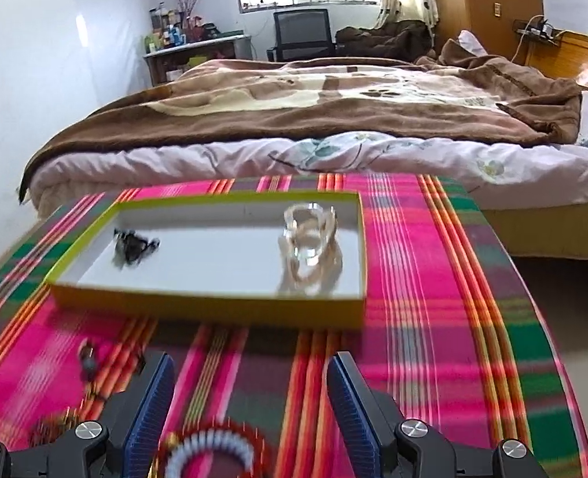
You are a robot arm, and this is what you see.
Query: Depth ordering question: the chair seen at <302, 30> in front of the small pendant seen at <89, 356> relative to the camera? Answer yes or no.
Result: no
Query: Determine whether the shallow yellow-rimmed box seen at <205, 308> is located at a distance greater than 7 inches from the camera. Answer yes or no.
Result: yes
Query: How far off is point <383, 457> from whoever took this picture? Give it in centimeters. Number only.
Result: 6.7
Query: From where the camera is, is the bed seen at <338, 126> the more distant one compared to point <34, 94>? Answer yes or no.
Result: no
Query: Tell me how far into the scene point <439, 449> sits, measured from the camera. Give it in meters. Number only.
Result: 0.066
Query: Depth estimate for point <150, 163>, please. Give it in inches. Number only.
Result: 29.3
